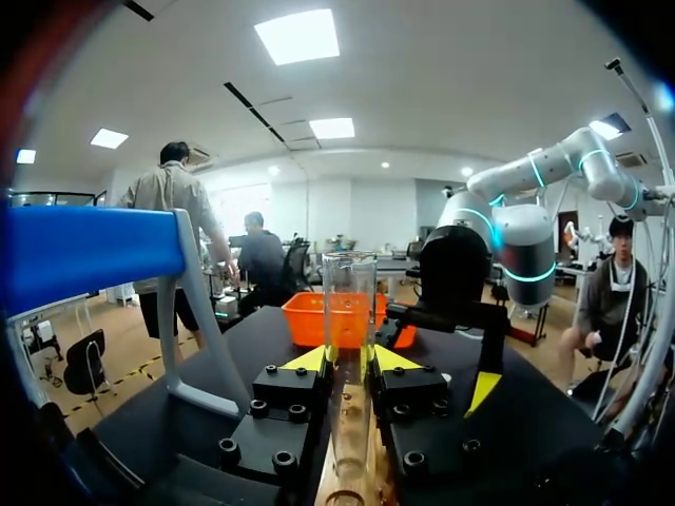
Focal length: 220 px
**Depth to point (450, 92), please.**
roughly 1749 mm

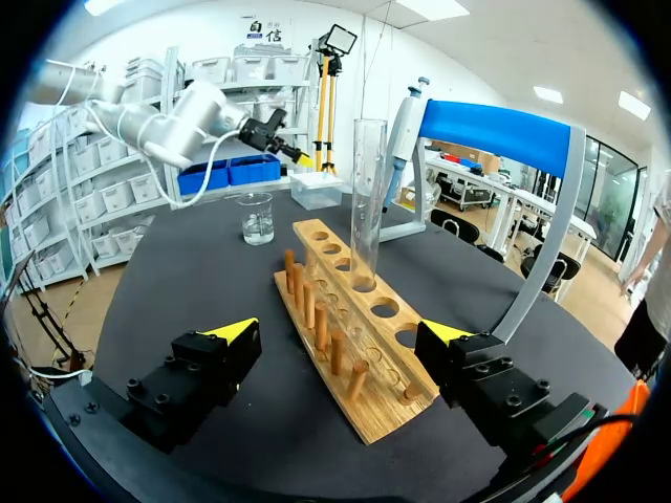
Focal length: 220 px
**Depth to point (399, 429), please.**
roughly 135 mm

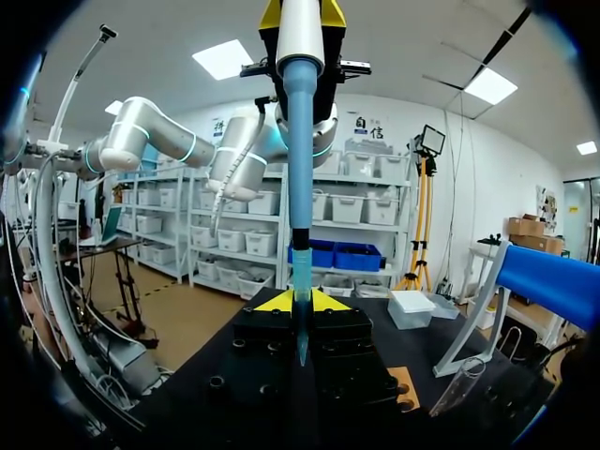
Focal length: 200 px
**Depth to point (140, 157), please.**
roughly 353 mm

